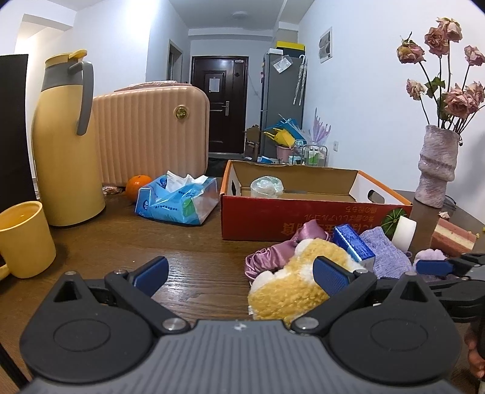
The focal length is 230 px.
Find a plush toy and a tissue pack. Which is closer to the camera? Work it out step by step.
Plush toy: at (291, 288), depth: about 17.4 cm
Tissue pack: at (179, 197), depth: about 36.8 cm
Compare the depths: 17.4 < 36.8
Closer: plush toy
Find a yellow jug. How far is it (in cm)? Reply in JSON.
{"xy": [65, 142], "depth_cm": 27.8}
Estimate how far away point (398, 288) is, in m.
0.07
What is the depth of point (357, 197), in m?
0.50
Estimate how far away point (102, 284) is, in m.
0.08
